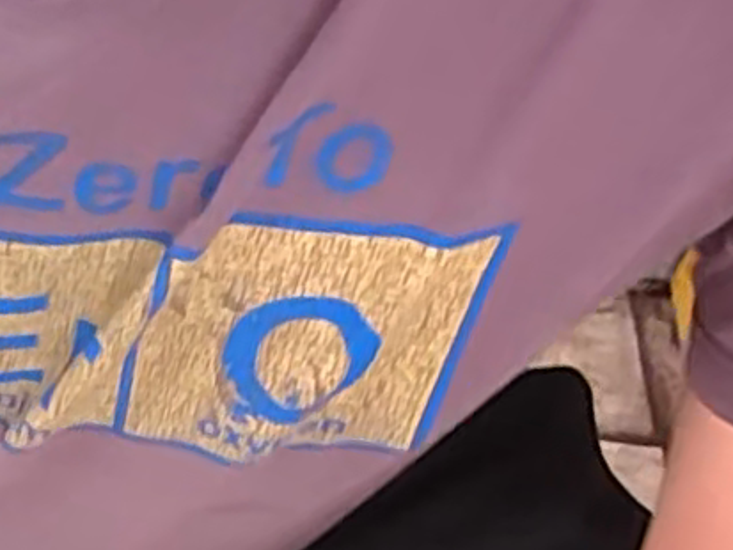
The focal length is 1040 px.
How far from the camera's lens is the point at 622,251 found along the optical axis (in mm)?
256

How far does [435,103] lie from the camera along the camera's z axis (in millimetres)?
226

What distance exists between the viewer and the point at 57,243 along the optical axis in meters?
0.247

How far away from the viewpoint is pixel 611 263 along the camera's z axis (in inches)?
10.21

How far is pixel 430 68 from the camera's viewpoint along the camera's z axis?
222 millimetres

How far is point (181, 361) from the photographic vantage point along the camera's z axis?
0.909 feet

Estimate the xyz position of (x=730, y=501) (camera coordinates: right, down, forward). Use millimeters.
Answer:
(104, 68, 318)

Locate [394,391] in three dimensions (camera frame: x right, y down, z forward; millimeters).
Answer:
(6, 33, 287)

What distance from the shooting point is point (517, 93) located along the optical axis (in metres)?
0.223

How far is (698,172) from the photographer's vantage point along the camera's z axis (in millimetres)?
240

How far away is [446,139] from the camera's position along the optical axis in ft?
0.759

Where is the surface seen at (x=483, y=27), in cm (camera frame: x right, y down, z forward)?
(2.1, -4.7, 21.6)
